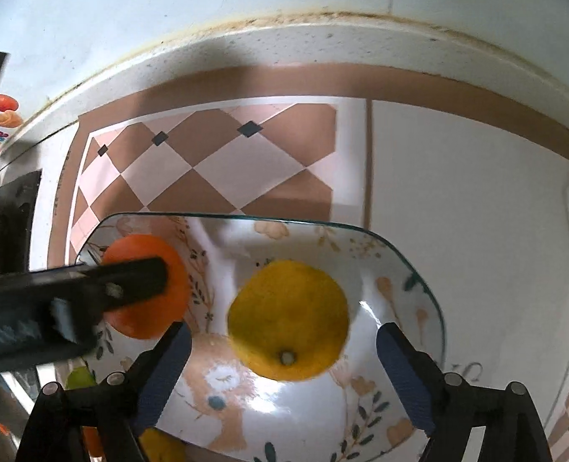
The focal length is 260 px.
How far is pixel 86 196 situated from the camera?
0.21m

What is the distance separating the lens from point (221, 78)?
0.620 ft

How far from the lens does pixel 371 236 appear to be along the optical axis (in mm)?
123

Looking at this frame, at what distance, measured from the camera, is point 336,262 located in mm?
137

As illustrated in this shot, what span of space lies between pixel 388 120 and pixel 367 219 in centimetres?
7.3

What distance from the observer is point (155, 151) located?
0.19 meters

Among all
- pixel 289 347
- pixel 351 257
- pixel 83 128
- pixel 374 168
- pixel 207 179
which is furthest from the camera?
pixel 83 128

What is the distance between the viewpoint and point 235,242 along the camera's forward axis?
14.8cm

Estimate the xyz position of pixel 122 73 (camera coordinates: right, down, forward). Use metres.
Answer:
(-0.150, -0.153, 0.176)

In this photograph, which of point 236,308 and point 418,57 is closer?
point 236,308

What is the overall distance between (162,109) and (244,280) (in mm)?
173

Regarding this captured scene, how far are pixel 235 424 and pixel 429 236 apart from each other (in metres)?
0.18

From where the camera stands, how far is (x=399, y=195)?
0.15m

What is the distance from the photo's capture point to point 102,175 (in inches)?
8.13

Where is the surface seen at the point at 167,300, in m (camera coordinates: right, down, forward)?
(-0.064, 0.037, 0.127)

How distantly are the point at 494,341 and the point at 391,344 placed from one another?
0.373ft

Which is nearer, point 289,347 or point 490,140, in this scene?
point 289,347

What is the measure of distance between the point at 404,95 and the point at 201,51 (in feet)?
0.52

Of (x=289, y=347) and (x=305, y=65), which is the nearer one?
(x=289, y=347)

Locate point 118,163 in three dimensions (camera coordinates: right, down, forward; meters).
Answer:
(-0.155, -0.067, 0.203)

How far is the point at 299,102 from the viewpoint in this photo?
0.565 ft

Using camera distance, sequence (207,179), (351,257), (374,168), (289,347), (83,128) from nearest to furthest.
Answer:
1. (289,347)
2. (351,257)
3. (374,168)
4. (207,179)
5. (83,128)

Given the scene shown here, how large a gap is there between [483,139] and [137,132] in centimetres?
28.9
